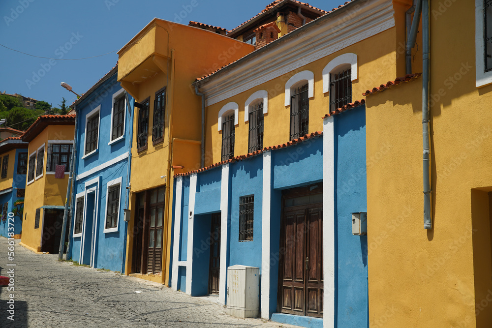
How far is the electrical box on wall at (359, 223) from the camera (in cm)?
772.3
